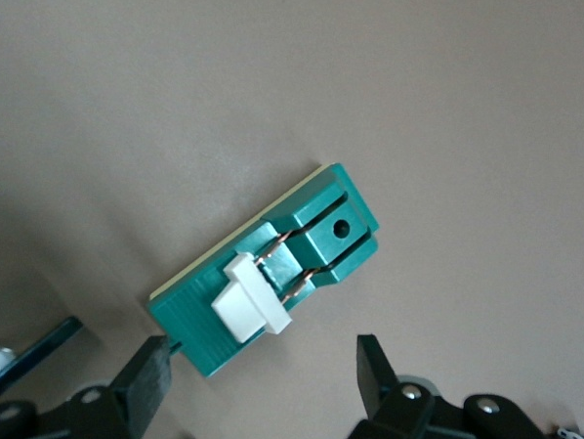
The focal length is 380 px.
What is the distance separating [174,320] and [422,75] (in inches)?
8.28

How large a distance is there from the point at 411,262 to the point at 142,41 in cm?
20.2

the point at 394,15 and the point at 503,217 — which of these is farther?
the point at 503,217

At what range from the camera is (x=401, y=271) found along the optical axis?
244 millimetres

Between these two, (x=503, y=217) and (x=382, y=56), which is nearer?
(x=382, y=56)

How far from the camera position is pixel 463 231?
0.853ft

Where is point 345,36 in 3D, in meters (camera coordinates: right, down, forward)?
(0.032, -0.110, 0.226)

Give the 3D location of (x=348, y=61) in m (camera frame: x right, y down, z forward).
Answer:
(0.034, -0.096, 0.227)

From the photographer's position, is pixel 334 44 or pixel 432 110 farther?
pixel 432 110

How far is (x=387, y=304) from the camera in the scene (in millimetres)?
241

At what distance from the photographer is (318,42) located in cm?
22.0

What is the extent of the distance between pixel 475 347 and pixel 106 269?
244 millimetres

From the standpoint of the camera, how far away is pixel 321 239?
6.76 inches

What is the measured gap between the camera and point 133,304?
189 millimetres

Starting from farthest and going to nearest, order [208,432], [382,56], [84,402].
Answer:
[382,56], [208,432], [84,402]

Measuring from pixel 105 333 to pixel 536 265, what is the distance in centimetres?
29.5

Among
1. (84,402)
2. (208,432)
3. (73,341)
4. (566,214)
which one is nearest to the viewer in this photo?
(84,402)

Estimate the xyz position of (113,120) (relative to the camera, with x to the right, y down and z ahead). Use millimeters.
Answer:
(-88, -49, 184)

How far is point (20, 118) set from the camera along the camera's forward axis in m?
0.171

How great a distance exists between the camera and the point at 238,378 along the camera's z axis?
209 mm

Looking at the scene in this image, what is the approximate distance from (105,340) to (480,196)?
0.250m

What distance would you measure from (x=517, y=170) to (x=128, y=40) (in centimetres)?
26.8

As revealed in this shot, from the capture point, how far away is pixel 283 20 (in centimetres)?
21.3
